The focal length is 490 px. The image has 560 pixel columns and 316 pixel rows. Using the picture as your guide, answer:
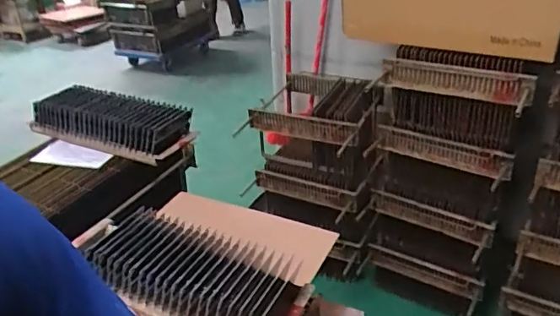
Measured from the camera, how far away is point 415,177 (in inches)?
66.95

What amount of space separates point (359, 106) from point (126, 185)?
106.4 cm

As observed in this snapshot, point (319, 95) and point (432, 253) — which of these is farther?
point (319, 95)

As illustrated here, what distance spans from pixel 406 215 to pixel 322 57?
82.9cm

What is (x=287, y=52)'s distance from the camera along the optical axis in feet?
6.93

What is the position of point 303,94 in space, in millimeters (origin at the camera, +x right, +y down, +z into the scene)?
(98, -269, 2083)

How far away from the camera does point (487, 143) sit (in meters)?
1.48

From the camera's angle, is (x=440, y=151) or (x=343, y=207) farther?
(x=343, y=207)

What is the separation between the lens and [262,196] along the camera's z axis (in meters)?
1.99

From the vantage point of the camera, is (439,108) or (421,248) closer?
(439,108)

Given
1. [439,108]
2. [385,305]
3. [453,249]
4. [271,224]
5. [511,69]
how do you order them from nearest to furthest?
[271,224] < [511,69] < [439,108] < [453,249] < [385,305]

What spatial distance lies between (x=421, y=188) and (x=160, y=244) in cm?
101.1

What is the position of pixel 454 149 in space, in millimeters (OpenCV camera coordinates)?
(538, -27, 1521)

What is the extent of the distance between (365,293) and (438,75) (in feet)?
3.02

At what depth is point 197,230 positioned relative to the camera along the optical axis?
971 millimetres

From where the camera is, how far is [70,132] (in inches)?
54.76

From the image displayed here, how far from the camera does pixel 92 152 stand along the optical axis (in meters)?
1.38

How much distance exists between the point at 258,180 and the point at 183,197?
0.66 m

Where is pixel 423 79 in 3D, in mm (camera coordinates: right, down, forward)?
(421, -231, 1440)

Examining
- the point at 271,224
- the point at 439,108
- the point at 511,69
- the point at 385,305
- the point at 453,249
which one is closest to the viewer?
the point at 271,224

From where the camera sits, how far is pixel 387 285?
1949 millimetres

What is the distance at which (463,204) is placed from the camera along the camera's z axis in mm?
1589

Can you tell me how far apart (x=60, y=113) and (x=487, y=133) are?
1.24 meters
